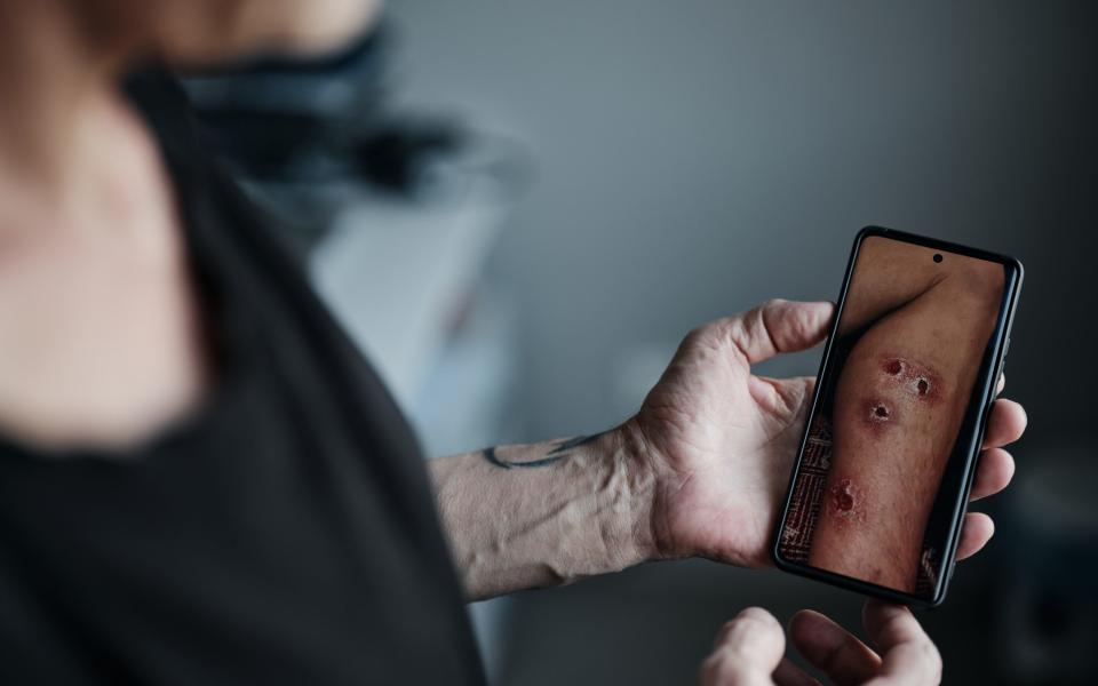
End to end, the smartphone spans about 15 centimeters.
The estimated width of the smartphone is 7 centimeters.
